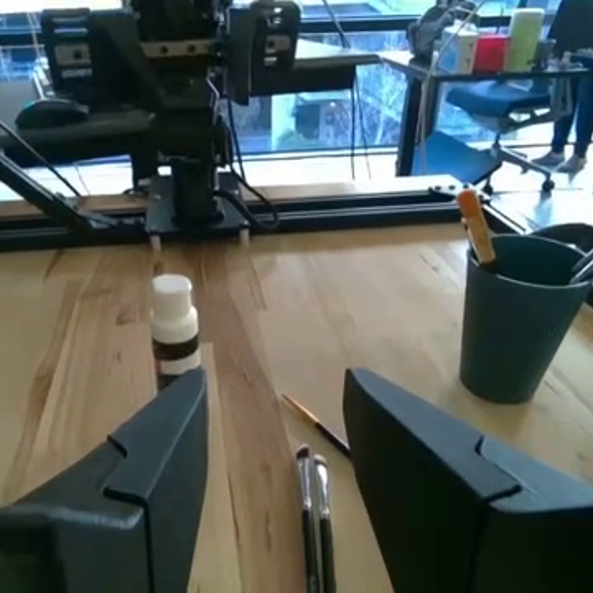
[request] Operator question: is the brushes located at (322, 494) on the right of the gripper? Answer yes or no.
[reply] yes
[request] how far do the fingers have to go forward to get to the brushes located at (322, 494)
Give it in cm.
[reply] around 16.5 centimeters
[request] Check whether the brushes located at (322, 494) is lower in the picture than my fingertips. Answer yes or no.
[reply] yes
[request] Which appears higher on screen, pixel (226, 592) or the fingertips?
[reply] the fingertips
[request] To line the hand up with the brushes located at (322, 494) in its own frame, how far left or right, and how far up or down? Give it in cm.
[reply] 4.2 centimeters to the right, 17.2 centimeters down
